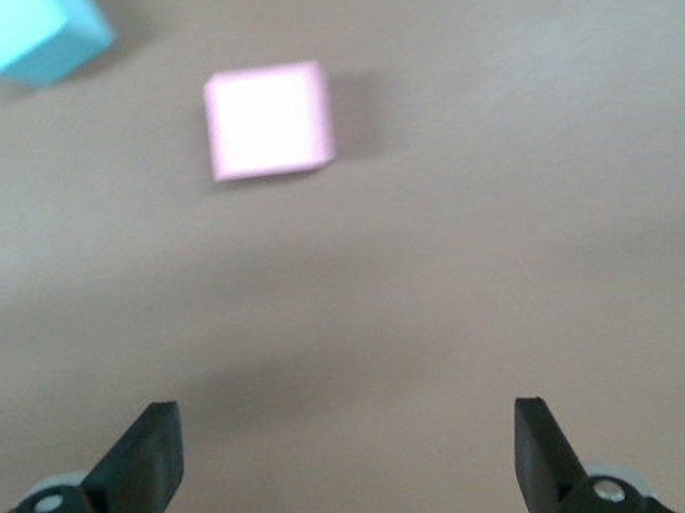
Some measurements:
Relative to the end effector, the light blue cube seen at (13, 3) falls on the left.
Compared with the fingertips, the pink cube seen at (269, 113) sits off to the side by 57 mm left.
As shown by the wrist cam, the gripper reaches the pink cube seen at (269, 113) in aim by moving up.
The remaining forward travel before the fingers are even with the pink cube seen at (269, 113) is 184 mm.
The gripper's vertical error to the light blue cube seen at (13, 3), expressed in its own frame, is 155 mm up.
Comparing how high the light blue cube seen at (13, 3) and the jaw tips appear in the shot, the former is higher.
